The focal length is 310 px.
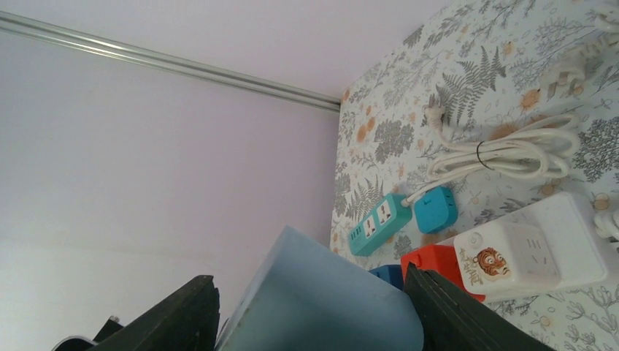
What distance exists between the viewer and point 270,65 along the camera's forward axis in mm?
748

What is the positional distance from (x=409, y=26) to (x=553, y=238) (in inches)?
17.43

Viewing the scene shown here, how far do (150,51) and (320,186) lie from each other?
20.73 inches

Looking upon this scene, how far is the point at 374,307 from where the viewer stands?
0.275 ft

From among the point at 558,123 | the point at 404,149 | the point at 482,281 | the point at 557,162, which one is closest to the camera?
the point at 482,281

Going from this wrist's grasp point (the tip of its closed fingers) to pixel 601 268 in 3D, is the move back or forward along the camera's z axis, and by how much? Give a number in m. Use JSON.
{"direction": "forward", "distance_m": 0.152}

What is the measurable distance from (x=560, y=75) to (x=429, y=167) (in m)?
0.18

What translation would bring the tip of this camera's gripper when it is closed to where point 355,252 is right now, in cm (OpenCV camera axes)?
(8.3, 10.9, 50.8)

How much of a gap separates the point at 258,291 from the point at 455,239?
0.925 feet

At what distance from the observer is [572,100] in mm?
312

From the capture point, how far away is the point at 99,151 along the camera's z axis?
678mm

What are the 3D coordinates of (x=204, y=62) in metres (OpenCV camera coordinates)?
(-0.257, -0.280, 0.757)

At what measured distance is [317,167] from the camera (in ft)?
2.83

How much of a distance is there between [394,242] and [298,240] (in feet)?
1.59

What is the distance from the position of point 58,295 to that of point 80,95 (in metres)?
0.42

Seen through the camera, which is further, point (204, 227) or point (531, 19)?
point (204, 227)

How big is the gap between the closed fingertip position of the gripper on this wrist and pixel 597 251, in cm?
28.0

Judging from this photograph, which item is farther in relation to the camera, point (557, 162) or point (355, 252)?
point (355, 252)

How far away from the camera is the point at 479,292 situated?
11.03 inches

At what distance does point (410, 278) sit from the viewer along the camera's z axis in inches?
3.63

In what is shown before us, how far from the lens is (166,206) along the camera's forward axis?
70.8 cm

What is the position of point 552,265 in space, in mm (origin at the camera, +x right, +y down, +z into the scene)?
(212, 77, 272)

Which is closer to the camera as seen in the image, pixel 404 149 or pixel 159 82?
pixel 404 149

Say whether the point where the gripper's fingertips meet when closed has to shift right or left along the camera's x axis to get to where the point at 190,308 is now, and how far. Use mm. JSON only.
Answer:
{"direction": "left", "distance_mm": 33}

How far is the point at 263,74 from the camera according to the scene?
0.79 meters

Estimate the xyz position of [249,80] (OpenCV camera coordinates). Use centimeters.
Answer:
(-15.8, -25.0, 80.4)

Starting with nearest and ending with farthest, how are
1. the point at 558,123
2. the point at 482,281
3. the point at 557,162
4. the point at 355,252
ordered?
1. the point at 482,281
2. the point at 557,162
3. the point at 558,123
4. the point at 355,252
